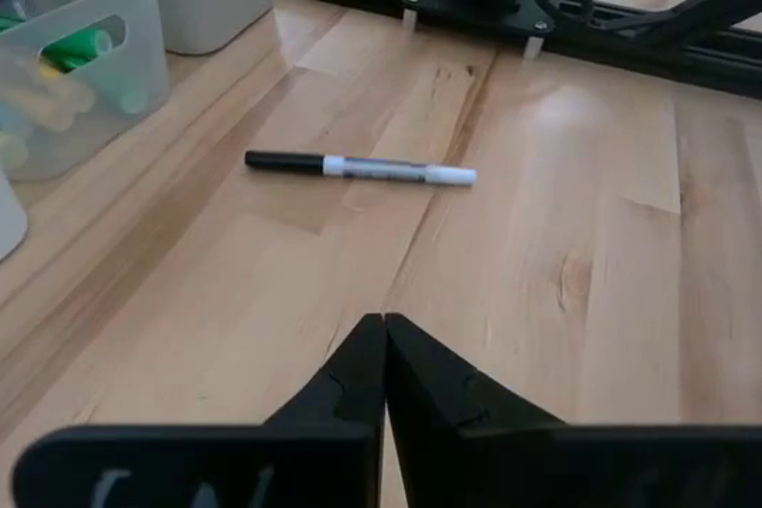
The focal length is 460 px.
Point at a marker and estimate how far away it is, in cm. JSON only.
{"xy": [274, 161], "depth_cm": 27.5}
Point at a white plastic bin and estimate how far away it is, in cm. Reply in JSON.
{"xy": [64, 133], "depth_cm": 26.3}
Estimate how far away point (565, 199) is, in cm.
27.3
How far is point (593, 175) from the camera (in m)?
0.288
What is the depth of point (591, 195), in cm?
27.7
